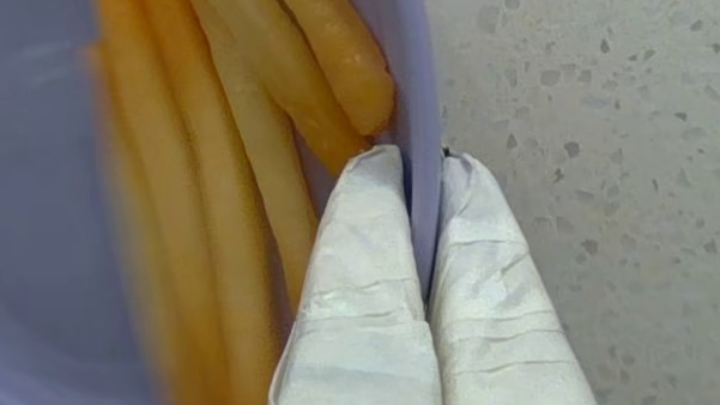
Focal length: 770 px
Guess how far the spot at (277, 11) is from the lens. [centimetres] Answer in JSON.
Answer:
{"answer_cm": 14.8}
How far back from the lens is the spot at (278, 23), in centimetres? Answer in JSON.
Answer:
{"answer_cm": 14.8}
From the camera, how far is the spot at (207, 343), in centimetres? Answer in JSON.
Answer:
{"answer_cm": 16.6}
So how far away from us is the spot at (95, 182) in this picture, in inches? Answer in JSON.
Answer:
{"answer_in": 7.4}
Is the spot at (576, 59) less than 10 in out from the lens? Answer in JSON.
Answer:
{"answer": true}
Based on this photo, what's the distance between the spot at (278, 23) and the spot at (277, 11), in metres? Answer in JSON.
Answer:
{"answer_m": 0.003}
